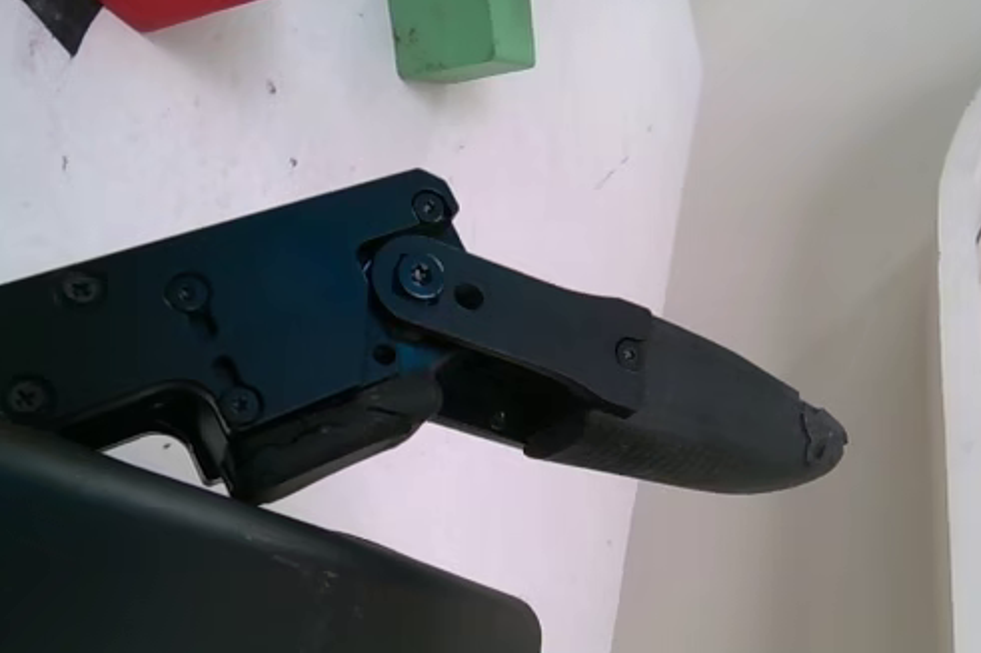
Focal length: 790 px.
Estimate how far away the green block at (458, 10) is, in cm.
36.4
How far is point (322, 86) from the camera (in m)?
0.30
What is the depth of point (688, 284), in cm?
113.6
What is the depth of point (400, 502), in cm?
36.6
